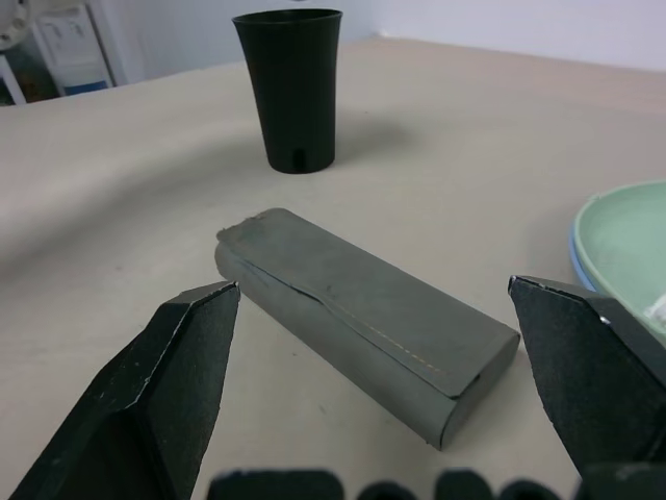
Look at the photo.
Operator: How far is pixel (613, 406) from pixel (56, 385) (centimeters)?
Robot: 20.9
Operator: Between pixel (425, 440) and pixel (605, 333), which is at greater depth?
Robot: pixel (425, 440)
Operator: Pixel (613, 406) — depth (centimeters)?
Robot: 6.6
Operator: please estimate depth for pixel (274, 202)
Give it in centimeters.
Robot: 30.4
